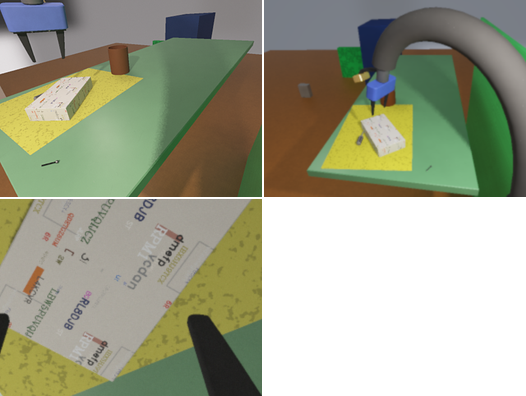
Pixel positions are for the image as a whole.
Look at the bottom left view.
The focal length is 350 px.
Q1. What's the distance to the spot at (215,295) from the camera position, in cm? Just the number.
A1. 25.9

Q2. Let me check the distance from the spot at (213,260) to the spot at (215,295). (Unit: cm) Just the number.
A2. 2.7

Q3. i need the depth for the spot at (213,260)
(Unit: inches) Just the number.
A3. 9.7

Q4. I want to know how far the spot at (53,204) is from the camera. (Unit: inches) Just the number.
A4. 7.4

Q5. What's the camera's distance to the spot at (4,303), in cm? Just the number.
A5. 21.6

